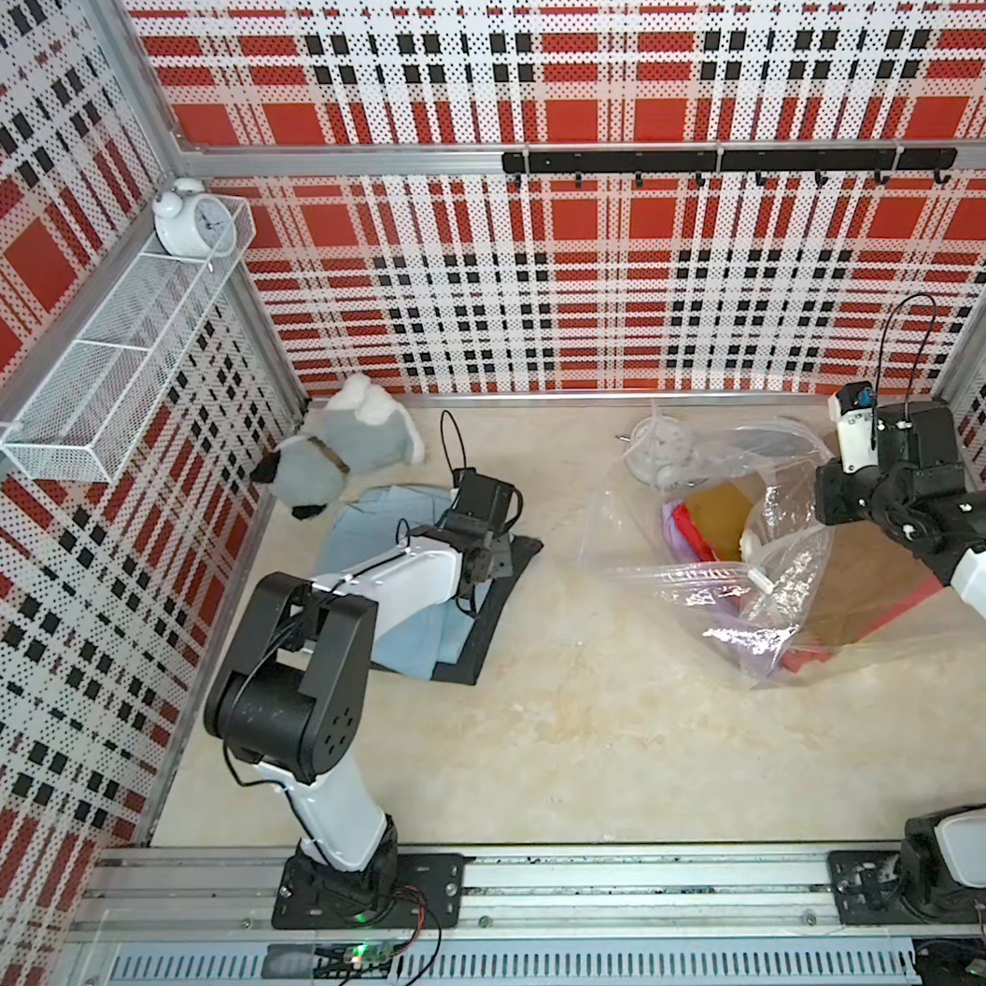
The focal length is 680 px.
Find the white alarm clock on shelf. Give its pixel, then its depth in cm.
(190, 222), 81.1 cm
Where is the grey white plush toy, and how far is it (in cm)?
(364, 425), 107.8 cm
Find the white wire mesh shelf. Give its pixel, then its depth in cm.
(86, 422), 69.8 cm
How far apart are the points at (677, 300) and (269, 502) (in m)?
0.77
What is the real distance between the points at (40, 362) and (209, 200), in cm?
29.0
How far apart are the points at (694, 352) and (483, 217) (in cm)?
44.6
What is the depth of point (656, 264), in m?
1.09
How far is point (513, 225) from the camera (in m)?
1.02
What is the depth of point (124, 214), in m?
0.83
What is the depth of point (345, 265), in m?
1.07
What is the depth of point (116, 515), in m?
0.81
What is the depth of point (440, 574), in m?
0.66
